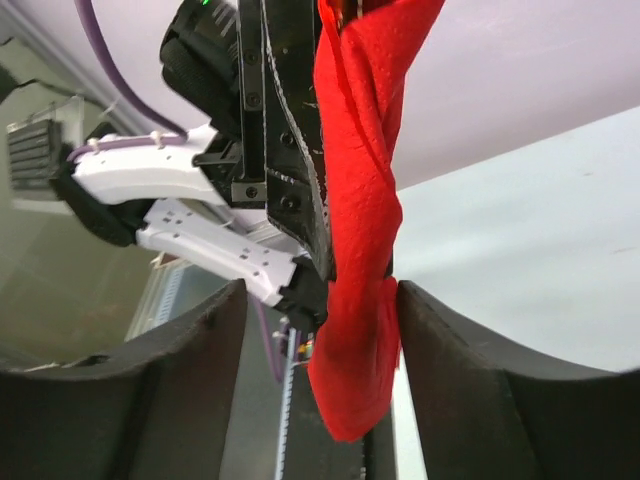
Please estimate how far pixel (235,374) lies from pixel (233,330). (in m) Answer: Around 0.016 m
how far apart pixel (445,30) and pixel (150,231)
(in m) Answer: Around 0.500 m
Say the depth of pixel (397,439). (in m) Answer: Around 0.476 m
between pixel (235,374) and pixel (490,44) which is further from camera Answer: Pixel (490,44)
